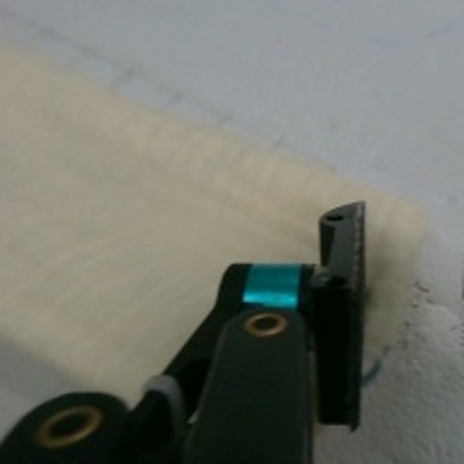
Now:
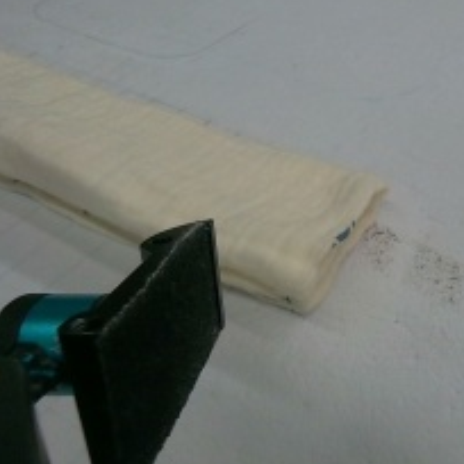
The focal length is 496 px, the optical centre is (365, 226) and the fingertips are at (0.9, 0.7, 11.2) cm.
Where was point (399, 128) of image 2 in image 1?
[428, 94]
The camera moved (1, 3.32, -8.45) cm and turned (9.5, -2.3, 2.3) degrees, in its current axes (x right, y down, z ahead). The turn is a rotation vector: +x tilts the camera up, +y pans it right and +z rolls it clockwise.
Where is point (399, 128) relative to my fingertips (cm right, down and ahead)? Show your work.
In image 1: (428, 94)
Lens distortion: small
With the camera's turn undone = (428, 94) rotated by (-9.5, 2.3, -2.3) degrees = (443, 176)
Parallax in y = 176 - 128 = 48 px
Pixels from centre = 176 - 226 = -50 px
Depth = (focal length · move down - pixels from centre · move ahead) / parallax = (496 · 3.32 - (-50) · (-8.45)) / 48 = (1646.72 - 422.5) / 48 = 1224.22 / 48 = 25.5 cm
Right of the camera = (x - centre x) · depth / focal length = (399 - 365) · 25.5 / 496 = 1.7 cm
Down from the camera = (y - centre y) · depth / focal length = (128 - 226) · 25.5 / 496 = -5.0 cm
From the fingertips = (right, down, depth) - fingertips = (1.7, -5.0, 25.5) - (0.9, 0.7, 11.2) = (0.8, -5.7, 14.3) cm
Would the fingertips close on that exact spot? no
